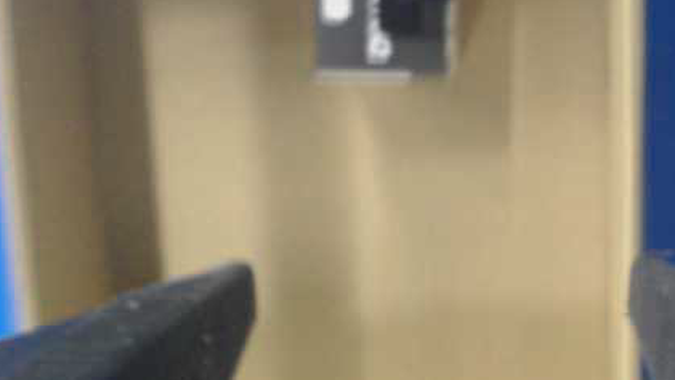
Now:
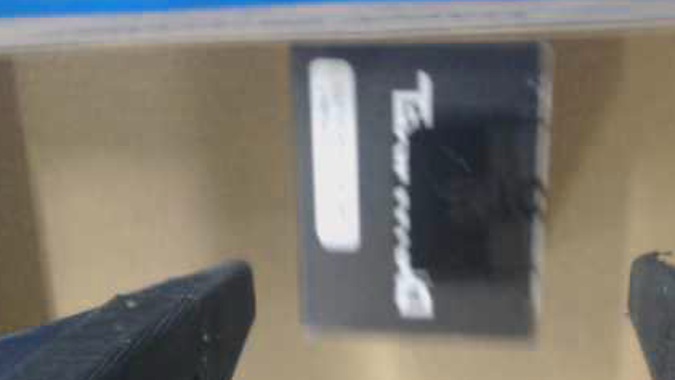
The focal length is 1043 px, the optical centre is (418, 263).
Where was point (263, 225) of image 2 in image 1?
[288, 45]
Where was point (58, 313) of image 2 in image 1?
[153, 108]
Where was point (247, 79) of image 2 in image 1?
out of view
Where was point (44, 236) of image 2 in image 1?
[146, 54]
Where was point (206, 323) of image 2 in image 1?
on the gripper
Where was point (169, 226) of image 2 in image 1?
[227, 47]
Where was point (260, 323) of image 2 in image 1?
[284, 112]
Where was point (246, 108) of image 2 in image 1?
out of view
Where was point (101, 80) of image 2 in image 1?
out of view
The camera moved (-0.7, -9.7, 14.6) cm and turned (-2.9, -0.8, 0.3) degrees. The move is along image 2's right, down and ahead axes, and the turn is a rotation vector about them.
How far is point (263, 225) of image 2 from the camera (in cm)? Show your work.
Match in image 1: (288, 45)
Lens distortion: small
Without the rotation = (288, 45) rotated by (2.9, 0.8, -0.3) degrees = (300, -10)
Shift in y = -10 - 225 = -235 px
Pixels from centre = -10 - 263 = -273 px
Depth = (focal length · move down - pixels from centre · move ahead) / shift = (1043 · (-9.7) - (-273) · 14.6) / (-235) = (-10117.1 - (-3985.8)) / (-235) = -6131.3 / (-235) = 26.1 cm
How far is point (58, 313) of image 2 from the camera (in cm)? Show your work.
Match in image 1: (153, 108)
Lens distortion: small
Without the rotation = (153, 108) rotated by (2.9, 0.8, -0.3) degrees = (165, 56)
Shift in y = 56 - 313 = -257 px
Pixels from centre = 56 - 263 = -207 px
Depth = (focal length · move down - pixels from centre · move ahead) / shift = (1043 · (-9.7) - (-207) · 14.6) / (-257) = (-10117.1 - (-3022.2)) / (-257) = -7094.9 / (-257) = 27.6 cm
